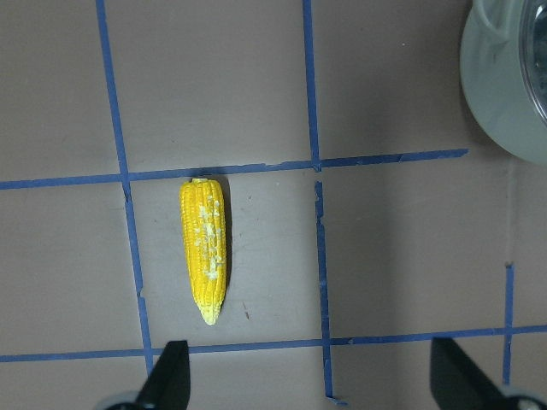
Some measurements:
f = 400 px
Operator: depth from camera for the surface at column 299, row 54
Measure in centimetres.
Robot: 46.0 centimetres
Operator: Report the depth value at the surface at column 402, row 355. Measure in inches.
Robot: 20.7 inches
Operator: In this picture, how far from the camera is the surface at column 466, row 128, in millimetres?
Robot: 472 millimetres
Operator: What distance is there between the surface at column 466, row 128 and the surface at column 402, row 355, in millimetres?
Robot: 303 millimetres
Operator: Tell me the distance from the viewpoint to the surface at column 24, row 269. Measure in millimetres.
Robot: 512 millimetres
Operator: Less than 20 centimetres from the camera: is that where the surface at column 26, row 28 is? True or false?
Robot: False
